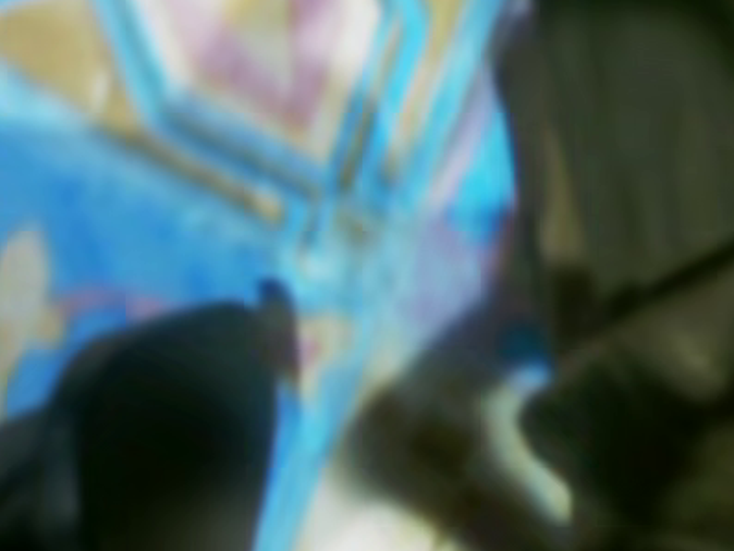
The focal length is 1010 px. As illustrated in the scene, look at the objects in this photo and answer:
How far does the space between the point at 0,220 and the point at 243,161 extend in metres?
0.03

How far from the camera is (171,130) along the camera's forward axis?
0.397 feet

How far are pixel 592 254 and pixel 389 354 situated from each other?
0.090 feet

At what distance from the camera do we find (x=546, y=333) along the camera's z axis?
0.11m

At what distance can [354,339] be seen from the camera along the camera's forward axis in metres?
0.12

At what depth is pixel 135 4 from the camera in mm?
118

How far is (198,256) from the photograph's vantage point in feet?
0.41

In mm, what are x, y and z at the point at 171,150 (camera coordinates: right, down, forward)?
(-20, -13, 122)

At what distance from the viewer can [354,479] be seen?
12.6cm

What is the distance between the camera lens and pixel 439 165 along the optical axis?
0.369 feet

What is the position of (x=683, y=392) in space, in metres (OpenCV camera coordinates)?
(0.034, 0.012, 0.106)

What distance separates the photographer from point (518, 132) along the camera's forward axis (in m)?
0.11

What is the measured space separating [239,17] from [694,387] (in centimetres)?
6.1

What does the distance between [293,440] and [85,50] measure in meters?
0.05

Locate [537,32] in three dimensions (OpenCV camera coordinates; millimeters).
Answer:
(18, -24, 105)

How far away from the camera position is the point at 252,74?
0.12m
